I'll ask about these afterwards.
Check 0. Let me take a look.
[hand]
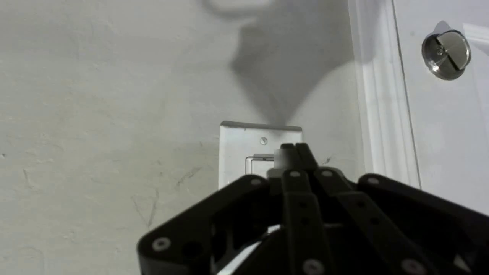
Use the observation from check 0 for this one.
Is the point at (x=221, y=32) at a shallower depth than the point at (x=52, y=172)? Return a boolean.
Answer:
False
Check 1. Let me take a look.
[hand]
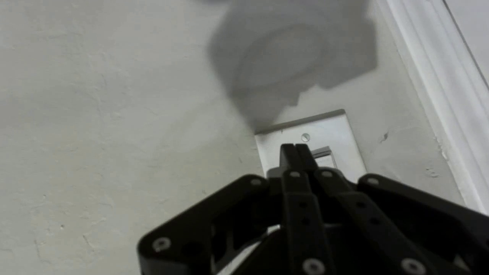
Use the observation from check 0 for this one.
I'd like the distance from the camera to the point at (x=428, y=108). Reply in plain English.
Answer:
Relative to the camera, the point at (x=428, y=108) sits at a depth of 13.0 in.
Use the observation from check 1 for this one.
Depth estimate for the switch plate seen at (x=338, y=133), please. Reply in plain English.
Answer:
Looking through the camera, the switch plate seen at (x=338, y=133) is about 9.1 in away.
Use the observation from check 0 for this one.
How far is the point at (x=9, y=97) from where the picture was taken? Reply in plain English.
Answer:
The camera is separated from the point at (x=9, y=97) by 8.6 in.
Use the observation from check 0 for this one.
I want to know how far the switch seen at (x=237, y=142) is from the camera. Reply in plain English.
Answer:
The distance from the camera to the switch seen at (x=237, y=142) is 9.9 in.
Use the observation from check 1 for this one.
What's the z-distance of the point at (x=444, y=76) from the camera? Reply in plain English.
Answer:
The point at (x=444, y=76) sits 9.6 in from the camera.
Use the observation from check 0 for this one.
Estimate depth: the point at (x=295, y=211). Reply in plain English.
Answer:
Looking through the camera, the point at (x=295, y=211) is about 3.7 in away.
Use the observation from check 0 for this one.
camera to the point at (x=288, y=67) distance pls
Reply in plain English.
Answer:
From the lens, the point at (x=288, y=67) is about 11.3 in away.
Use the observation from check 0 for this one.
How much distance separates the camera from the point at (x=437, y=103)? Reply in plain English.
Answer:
The camera depth at the point at (x=437, y=103) is 13.2 in.
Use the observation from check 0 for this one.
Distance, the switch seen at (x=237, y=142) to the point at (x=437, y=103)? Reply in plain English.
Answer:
The estimated distance from the point at (x=437, y=103) to the switch seen at (x=237, y=142) is 10.1 in.
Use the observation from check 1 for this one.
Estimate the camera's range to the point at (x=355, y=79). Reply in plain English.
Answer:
Relative to the camera, the point at (x=355, y=79) sits at a depth of 9.8 in.
